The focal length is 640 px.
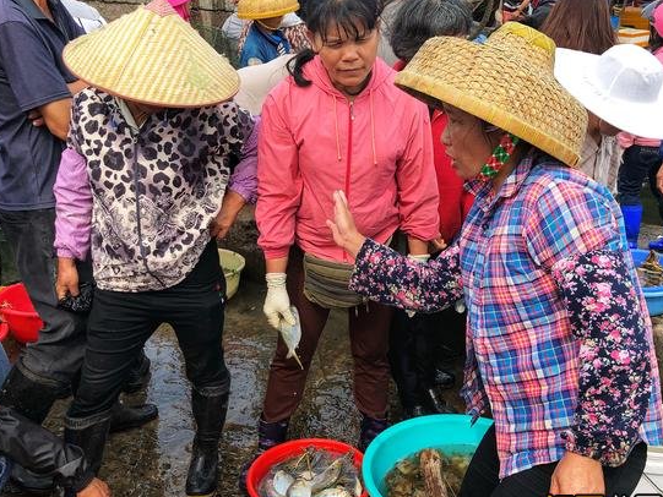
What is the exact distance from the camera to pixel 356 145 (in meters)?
2.69

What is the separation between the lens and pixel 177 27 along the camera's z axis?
94.9 inches

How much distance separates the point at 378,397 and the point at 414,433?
38 cm

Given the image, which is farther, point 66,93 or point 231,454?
point 231,454

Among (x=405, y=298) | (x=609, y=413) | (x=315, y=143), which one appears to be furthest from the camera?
(x=315, y=143)

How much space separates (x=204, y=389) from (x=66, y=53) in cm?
151

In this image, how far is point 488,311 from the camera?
1.75m

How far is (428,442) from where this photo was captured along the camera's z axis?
2920 millimetres

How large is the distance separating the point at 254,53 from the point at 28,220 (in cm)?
317

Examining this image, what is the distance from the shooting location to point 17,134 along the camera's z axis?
260 cm

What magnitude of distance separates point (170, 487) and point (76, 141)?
1.74 m

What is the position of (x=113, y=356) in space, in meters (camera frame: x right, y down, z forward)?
(-0.90, 0.45, 2.61)

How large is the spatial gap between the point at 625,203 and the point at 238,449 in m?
4.06

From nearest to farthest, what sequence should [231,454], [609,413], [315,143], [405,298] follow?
[609,413] → [405,298] → [315,143] → [231,454]

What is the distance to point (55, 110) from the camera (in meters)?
2.49

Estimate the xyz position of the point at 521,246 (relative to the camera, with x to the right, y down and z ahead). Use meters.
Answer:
(0.48, 0.00, 1.65)

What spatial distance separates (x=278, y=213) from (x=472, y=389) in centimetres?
120

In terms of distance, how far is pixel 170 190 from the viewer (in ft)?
8.18

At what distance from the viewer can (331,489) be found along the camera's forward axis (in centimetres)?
274

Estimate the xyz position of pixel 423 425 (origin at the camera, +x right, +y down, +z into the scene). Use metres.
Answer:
(0.41, 0.79, 2.88)

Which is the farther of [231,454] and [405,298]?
[231,454]

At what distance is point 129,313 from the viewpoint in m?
2.58

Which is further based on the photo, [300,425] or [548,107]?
[300,425]
